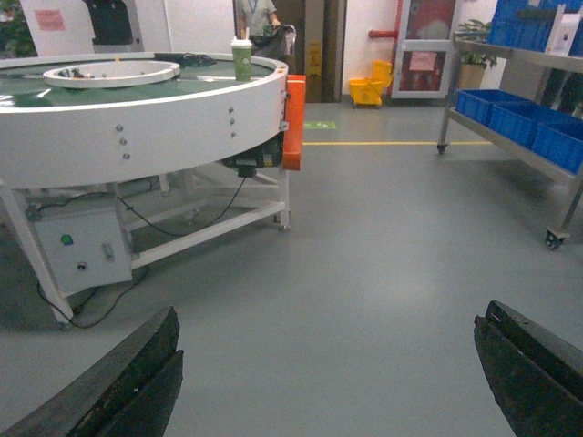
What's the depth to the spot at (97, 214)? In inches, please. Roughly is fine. It's 50 in away.
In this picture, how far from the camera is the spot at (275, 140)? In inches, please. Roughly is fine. Looks like 67 in.
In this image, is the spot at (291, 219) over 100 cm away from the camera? yes
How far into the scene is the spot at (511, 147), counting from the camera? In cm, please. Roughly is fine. The camera is 223 cm from the spot at (511, 147).
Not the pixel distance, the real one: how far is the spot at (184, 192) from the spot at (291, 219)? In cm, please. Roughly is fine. Best guess: 63 cm.
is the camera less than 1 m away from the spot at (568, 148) no
